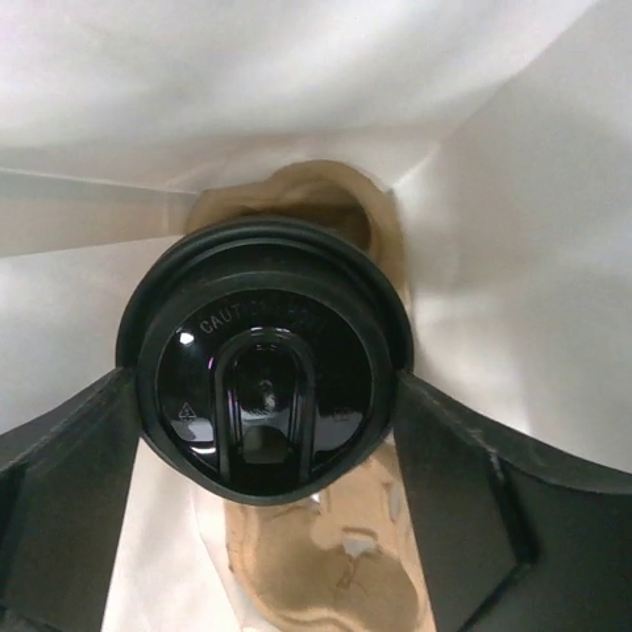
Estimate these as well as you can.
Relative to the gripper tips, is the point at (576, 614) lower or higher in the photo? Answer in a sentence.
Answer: The point at (576, 614) is lower in the photo.
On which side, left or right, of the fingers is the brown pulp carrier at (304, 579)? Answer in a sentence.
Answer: I'm going with right.
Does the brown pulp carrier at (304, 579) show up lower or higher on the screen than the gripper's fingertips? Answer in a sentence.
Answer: The brown pulp carrier at (304, 579) is lower in the frame.
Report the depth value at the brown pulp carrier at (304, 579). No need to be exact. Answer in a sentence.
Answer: That's 181 mm.
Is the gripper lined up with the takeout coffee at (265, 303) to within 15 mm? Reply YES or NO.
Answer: NO
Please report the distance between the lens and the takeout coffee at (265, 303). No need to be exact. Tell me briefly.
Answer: 133 mm, roughly.
